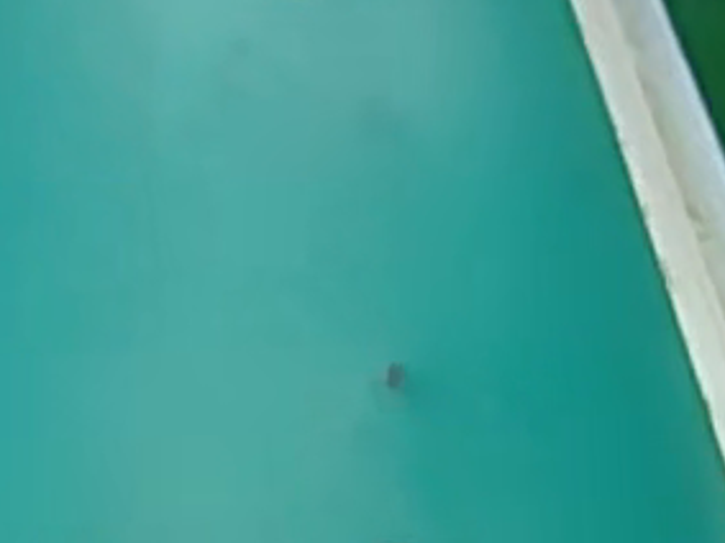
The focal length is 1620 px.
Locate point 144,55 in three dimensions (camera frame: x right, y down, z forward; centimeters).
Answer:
(-8.6, -8.6, 64.1)

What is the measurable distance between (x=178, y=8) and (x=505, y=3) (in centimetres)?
13.3

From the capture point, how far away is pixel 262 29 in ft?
2.144

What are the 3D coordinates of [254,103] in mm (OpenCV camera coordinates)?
(-42, -65, 624)

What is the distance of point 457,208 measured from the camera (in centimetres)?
60.4

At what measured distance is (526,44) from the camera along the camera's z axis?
0.642 m

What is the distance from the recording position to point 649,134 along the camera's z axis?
0.610 meters

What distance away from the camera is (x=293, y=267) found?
588 mm

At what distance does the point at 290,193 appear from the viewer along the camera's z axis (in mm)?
602

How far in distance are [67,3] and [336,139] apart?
0.440 feet

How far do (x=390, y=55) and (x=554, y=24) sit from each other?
0.223 ft

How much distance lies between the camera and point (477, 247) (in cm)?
59.6

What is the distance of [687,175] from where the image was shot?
1.931 feet

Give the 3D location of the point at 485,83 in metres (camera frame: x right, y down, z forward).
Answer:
(0.048, -0.073, 0.633)

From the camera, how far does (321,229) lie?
597 mm
